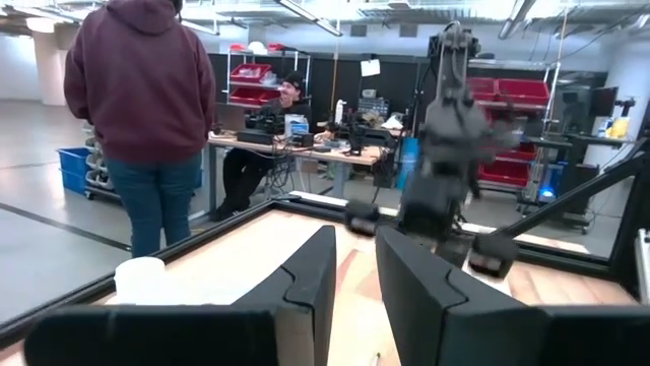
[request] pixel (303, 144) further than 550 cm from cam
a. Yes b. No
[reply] b
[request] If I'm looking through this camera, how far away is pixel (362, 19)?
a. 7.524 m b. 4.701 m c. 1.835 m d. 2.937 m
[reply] b
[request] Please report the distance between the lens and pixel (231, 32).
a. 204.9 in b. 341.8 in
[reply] a
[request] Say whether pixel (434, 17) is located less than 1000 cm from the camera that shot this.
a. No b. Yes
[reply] b
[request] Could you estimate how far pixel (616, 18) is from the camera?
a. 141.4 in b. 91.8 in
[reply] a
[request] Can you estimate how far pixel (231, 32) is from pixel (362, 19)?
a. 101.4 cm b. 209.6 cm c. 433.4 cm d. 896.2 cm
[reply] b
